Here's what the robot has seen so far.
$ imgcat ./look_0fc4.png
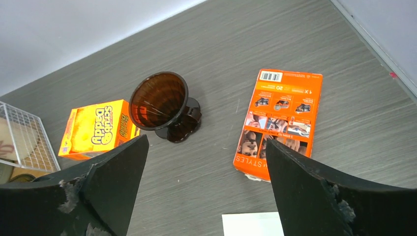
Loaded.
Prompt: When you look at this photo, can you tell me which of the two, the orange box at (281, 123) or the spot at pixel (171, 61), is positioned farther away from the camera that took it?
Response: the spot at pixel (171, 61)

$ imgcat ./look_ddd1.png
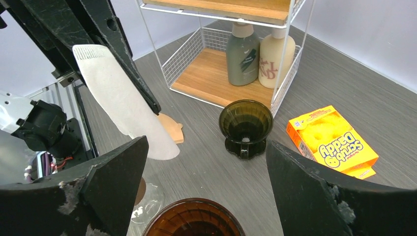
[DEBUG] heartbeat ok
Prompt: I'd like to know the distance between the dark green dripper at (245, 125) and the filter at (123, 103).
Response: 34.3 cm

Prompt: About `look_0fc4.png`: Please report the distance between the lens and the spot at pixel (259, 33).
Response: 43.6 cm

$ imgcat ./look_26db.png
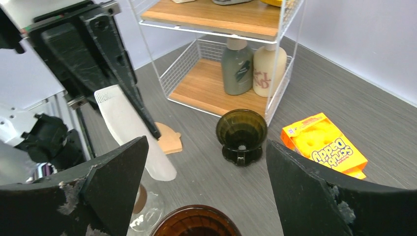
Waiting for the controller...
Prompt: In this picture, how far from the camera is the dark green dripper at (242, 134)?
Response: 49.6 cm

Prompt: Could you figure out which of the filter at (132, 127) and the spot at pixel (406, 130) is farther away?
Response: the spot at pixel (406, 130)

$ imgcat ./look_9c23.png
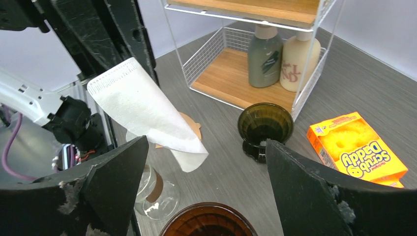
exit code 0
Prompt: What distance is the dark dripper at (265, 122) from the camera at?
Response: 46.0 cm

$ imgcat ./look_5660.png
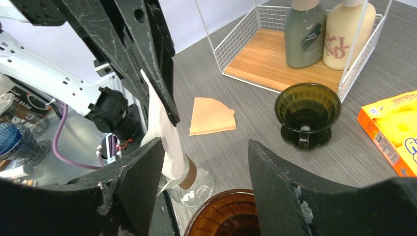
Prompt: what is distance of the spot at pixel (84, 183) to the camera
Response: 6.8 cm

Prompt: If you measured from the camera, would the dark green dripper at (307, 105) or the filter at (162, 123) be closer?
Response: the filter

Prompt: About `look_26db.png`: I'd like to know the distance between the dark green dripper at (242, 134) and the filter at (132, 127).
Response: 33.8 cm

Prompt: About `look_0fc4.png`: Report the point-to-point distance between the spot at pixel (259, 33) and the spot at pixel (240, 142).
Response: 24.3 cm

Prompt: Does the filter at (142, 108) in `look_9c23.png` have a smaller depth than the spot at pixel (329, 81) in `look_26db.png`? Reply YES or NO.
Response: YES

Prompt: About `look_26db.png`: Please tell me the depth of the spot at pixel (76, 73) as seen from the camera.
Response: 17.4 cm

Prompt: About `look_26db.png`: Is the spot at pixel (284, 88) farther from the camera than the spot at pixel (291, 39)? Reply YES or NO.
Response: NO

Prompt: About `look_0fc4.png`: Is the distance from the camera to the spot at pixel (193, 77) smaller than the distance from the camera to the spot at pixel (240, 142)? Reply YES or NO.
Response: NO

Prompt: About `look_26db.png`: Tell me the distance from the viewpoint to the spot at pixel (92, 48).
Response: 17.8 cm

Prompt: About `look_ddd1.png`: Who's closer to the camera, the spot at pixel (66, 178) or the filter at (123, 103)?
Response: the spot at pixel (66, 178)

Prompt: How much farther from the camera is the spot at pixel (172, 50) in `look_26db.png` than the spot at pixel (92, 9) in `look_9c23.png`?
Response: 63.6 cm

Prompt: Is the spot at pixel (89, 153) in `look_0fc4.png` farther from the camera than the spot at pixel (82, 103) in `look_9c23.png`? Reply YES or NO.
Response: NO

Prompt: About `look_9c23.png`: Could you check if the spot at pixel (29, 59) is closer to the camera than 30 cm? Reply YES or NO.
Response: NO

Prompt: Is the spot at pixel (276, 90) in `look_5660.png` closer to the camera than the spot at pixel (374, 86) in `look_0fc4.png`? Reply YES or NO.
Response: NO

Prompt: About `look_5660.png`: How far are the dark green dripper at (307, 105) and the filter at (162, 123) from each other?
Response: 33.8 cm

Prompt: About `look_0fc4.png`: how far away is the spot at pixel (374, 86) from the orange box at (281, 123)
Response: 15.8 cm

